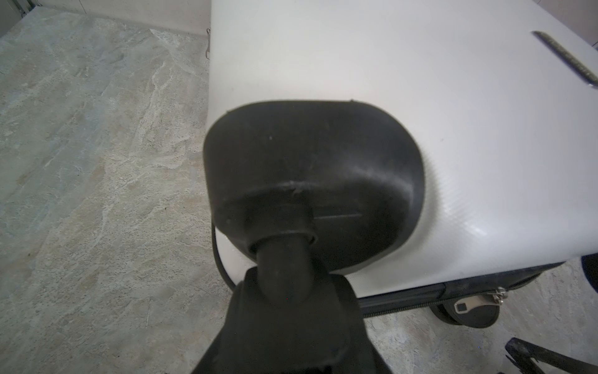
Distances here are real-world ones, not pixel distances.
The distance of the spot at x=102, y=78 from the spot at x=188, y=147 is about 18.7 cm.
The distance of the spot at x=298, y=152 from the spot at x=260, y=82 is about 3.5 cm.
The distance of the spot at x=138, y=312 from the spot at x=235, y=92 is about 23.3 cm.
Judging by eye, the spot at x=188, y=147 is 30.4 cm from the camera.
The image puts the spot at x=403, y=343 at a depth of 24.1 cm.
